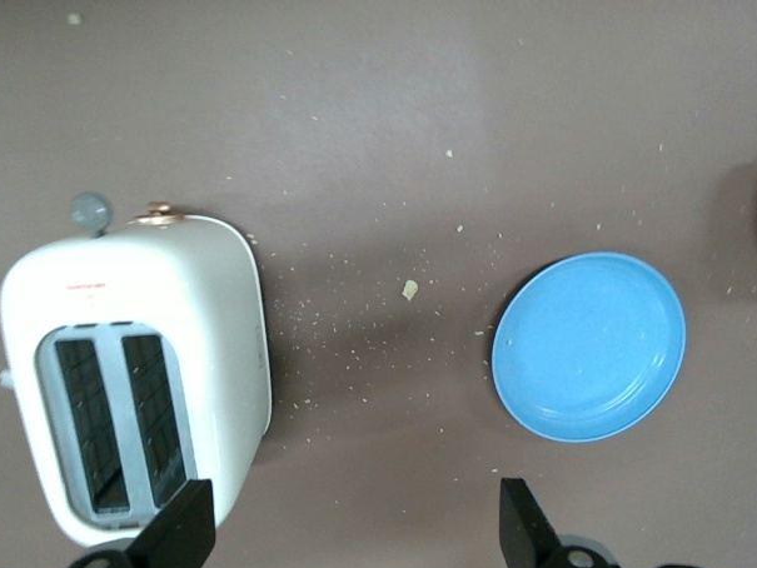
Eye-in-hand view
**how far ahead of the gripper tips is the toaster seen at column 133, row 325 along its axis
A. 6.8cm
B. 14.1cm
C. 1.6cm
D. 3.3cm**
B. 14.1cm

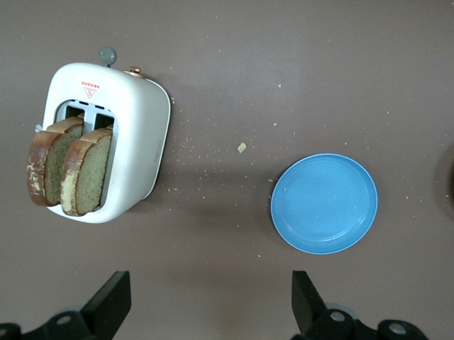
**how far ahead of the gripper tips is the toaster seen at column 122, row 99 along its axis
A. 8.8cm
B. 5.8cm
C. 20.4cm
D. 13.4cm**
C. 20.4cm

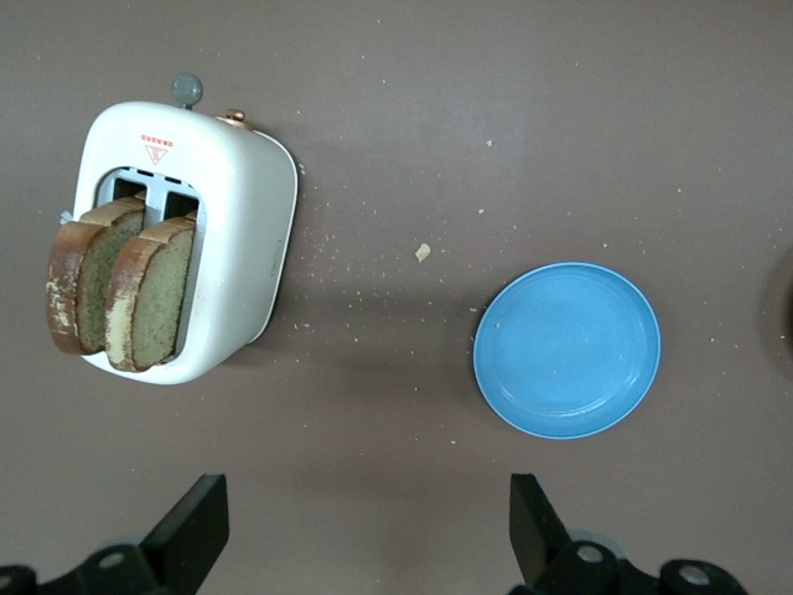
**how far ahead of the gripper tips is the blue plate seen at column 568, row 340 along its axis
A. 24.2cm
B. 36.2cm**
B. 36.2cm

